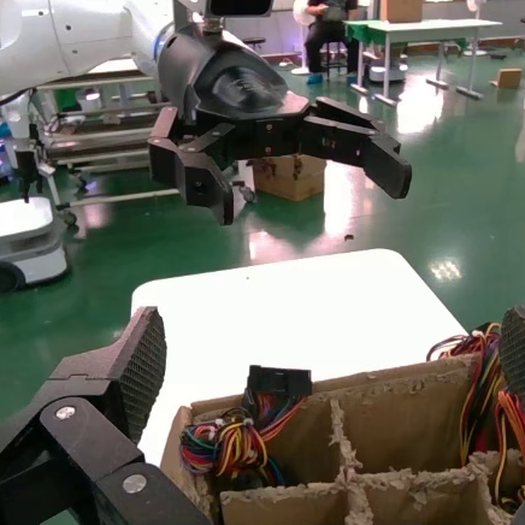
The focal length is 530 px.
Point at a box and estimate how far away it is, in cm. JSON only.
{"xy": [287, 176], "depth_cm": 322.1}
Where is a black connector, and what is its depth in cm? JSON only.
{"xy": [269, 381], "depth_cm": 41.0}
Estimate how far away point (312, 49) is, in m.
6.142
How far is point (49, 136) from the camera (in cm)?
319.0
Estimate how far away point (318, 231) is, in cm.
294.0
